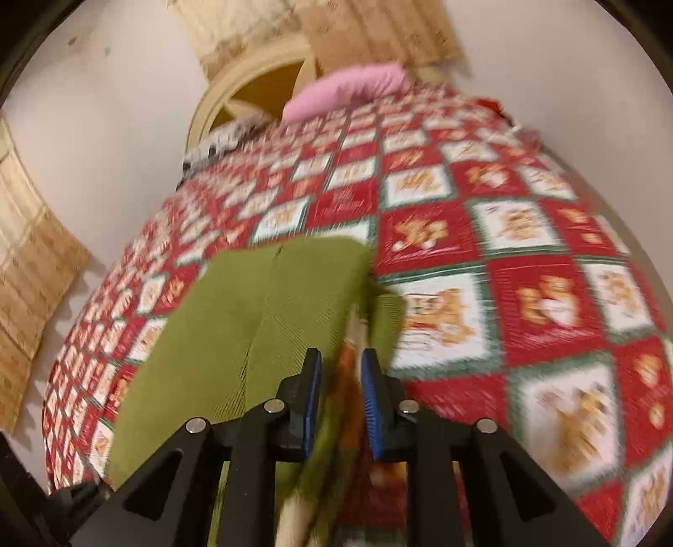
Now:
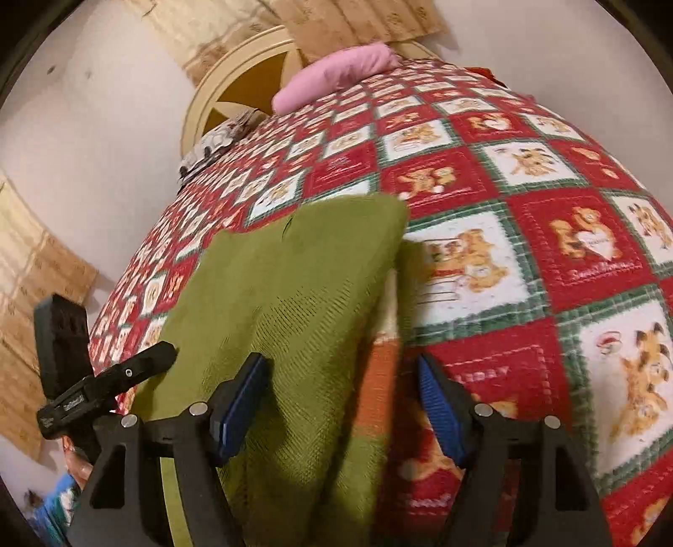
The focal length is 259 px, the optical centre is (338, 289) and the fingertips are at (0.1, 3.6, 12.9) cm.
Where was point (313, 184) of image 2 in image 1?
[316, 215]
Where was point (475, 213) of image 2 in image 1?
[457, 273]
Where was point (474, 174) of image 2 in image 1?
[463, 233]
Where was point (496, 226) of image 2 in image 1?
[472, 288]
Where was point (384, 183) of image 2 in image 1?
[382, 229]
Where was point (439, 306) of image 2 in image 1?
[413, 353]
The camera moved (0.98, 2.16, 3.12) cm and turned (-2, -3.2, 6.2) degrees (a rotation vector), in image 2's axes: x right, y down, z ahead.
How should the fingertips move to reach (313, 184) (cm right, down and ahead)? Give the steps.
Match in image 1: (316, 215)
Lens distortion: too large to triangulate
Estimated depth ≈ 28.7 cm
Right of the camera ≈ -3.0 cm
Down from the camera ≈ -12.3 cm
From the fingertips = (right, down, depth) - fingertips = (-3.0, -12.3, 28.7) - (0.1, 3.6, 12.9) = (-3.1, -15.9, 15.8) cm
Between the fingers? no
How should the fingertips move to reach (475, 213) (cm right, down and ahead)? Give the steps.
Match in image 1: (457, 273)
Lens distortion: too large to triangulate
Estimated depth ≈ 14.9 cm
Right of the camera ≈ 9.0 cm
Down from the camera ≈ -5.0 cm
From the fingertips = (right, down, depth) - fingertips = (9.0, -5.0, 14.9) - (0.1, 3.6, 12.9) = (8.9, -8.6, 2.0) cm
Between the fingers? no
